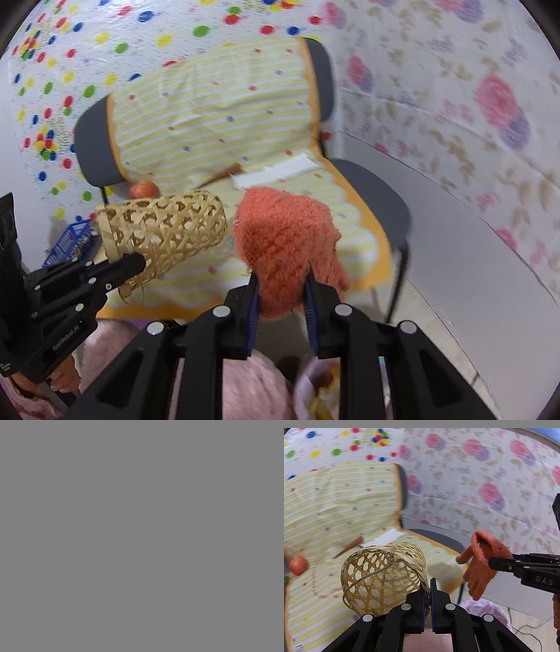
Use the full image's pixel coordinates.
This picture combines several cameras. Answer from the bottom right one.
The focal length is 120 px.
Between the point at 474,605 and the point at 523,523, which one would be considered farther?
the point at 523,523

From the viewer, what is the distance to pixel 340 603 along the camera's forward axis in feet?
0.636

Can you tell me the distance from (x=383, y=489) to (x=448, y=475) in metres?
0.375

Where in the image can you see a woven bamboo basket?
(384,577)

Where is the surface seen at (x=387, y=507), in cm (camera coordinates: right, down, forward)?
(-15.7, -15.0, 53.7)

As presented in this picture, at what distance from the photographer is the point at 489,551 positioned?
16.0 centimetres

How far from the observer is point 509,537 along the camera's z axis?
54.0 cm

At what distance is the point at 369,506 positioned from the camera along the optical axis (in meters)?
0.476

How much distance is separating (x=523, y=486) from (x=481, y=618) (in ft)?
2.159

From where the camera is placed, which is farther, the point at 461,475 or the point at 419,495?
the point at 419,495

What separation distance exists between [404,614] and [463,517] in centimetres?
67.5

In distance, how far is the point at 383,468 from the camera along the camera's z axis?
0.490 metres

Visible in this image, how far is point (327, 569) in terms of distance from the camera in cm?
29.1

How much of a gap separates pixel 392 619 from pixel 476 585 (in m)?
0.181

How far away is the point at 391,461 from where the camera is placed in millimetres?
709

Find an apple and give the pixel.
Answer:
[298,564]

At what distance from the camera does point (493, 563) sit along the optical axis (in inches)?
5.85

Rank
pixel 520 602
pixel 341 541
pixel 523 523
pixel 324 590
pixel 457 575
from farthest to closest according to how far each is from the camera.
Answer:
pixel 520 602
pixel 523 523
pixel 341 541
pixel 457 575
pixel 324 590

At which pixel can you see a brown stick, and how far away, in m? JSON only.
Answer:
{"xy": [350, 546], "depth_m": 0.422}

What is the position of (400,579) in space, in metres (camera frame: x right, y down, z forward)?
(-0.031, 0.057, 0.172)
